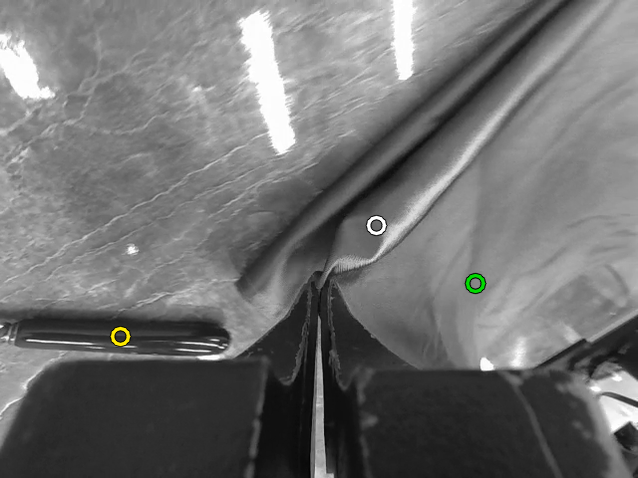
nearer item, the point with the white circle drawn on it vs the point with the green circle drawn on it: The point with the white circle drawn on it
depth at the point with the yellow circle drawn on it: 6.2 in
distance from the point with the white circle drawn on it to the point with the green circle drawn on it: 5.5 in
